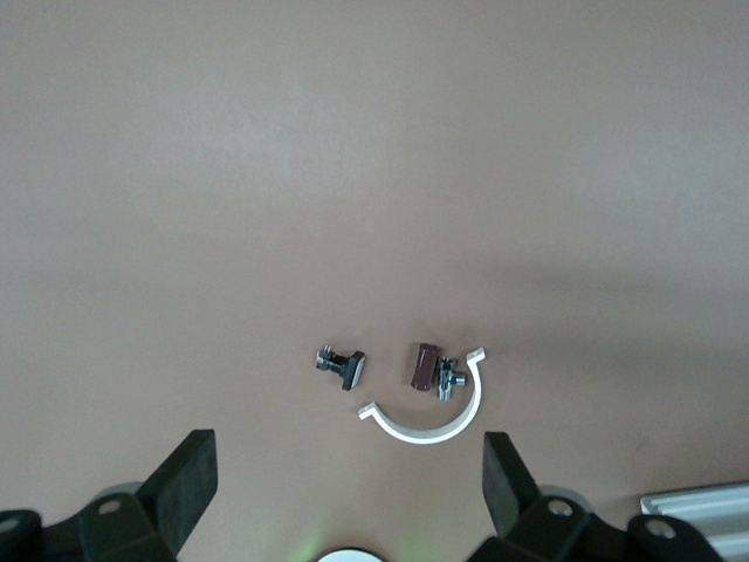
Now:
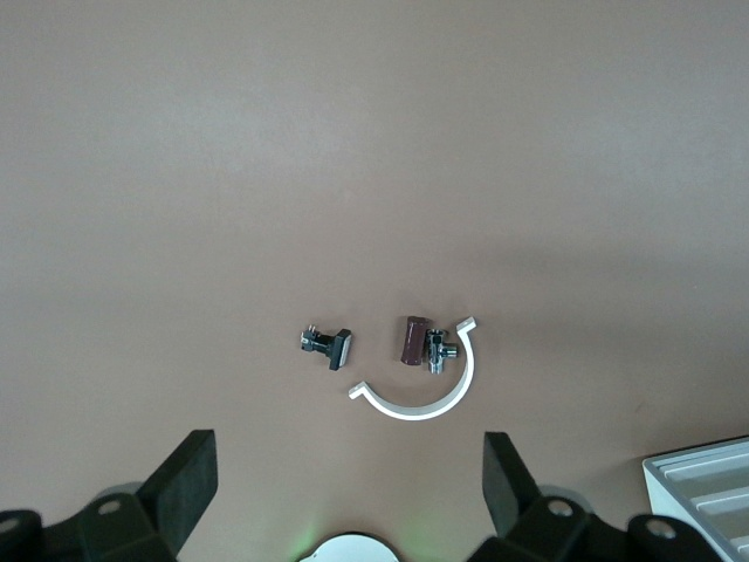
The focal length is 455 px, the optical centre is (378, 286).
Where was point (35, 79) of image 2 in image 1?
[85, 99]
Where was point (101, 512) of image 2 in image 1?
on the gripper
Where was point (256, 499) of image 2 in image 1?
[262, 509]
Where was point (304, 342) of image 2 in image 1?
[319, 361]
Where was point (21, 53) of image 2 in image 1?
[75, 75]
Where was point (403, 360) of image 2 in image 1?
[413, 384]
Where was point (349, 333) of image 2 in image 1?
[363, 355]
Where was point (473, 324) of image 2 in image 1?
[482, 355]
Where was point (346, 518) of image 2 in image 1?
[348, 534]
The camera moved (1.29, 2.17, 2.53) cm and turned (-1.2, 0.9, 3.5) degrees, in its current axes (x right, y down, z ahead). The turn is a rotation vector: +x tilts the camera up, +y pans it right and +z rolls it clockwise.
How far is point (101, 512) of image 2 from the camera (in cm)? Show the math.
Match in image 1: it moves with the camera, so can't triangulate
Estimated depth ≈ 10.4 cm
